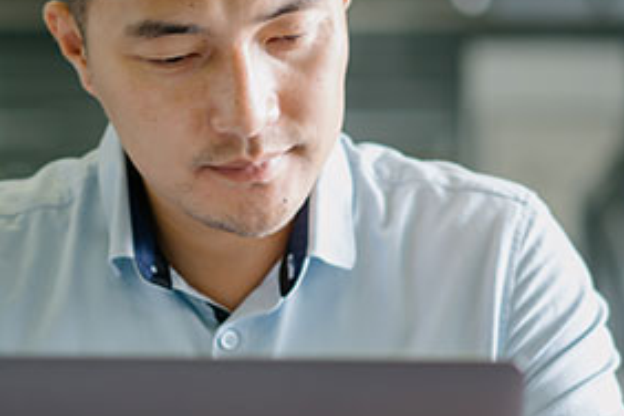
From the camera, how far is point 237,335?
137cm

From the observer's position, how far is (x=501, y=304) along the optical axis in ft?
4.44

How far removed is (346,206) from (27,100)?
1650mm

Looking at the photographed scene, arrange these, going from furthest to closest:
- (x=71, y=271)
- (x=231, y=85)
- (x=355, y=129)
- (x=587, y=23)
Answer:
1. (x=587, y=23)
2. (x=355, y=129)
3. (x=71, y=271)
4. (x=231, y=85)

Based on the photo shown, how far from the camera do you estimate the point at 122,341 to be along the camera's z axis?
141 centimetres

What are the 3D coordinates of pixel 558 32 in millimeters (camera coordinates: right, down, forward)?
(555, -398, 3188)

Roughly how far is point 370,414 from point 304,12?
1.59ft

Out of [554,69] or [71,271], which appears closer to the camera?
[71,271]

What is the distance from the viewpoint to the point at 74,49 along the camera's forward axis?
4.58ft

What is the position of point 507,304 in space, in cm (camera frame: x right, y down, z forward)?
(19, 9, 136)

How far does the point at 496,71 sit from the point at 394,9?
10.7 inches

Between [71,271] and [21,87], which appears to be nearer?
[71,271]

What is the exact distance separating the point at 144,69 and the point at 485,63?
6.54 ft

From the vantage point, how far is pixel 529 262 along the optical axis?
137 cm

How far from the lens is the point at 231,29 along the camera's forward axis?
46.6 inches

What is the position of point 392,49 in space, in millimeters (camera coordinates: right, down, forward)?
(176, -346, 3056)

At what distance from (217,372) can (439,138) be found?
2218mm

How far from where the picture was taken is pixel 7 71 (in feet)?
10.0

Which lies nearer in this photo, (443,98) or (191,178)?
(191,178)

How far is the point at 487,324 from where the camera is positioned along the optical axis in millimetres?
1348

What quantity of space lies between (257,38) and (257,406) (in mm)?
468

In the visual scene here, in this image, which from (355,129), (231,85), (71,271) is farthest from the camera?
(355,129)

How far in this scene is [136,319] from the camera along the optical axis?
4.65 feet
